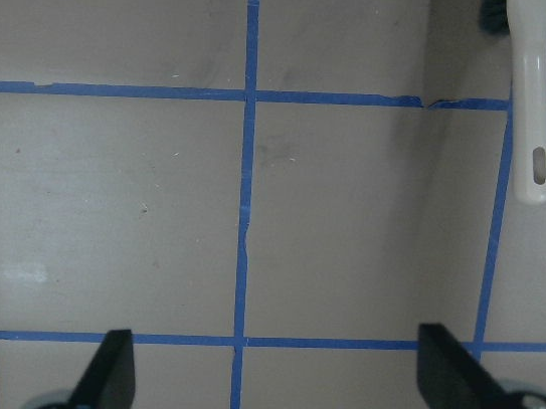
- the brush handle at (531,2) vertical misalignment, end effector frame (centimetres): 16.2 up
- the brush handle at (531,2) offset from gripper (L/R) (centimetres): 20.6 to the right
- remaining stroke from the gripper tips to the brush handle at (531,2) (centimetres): 20.6
